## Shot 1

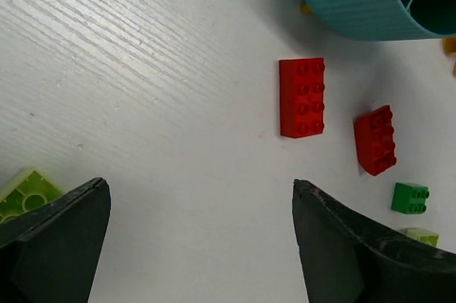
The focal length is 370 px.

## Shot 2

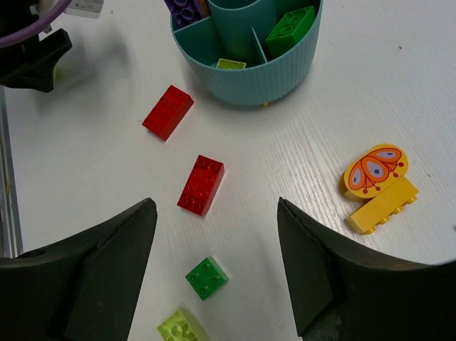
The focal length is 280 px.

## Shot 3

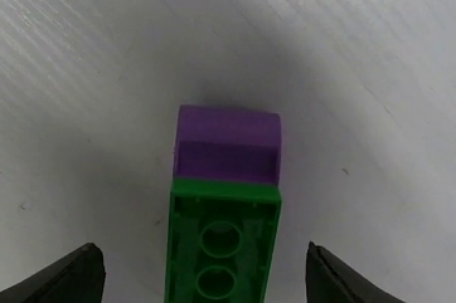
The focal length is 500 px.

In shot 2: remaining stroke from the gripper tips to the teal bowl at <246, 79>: 0.154 m
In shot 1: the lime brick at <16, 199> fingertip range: 0.119 m
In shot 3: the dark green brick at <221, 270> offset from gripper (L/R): Right 0.005 m
